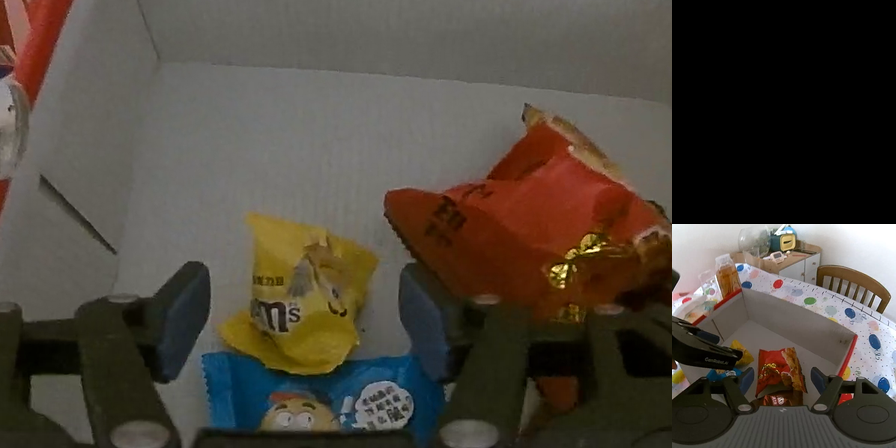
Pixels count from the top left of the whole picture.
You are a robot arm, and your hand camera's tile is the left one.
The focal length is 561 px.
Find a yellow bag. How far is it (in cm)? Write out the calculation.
Position in the image: (301, 297)
Opposite edges: (281, 369), (314, 227)
Span in pixels = sqrt((314 - 281)^2 + (369 - 227)^2) = 146 px
Real span: about 5.1 cm
Depth = focal length * real span / span in pixels = 561 * 5.1 / 146 = 19.6 cm
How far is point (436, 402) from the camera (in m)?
0.17
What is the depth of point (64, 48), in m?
0.16
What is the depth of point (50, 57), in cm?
15.3
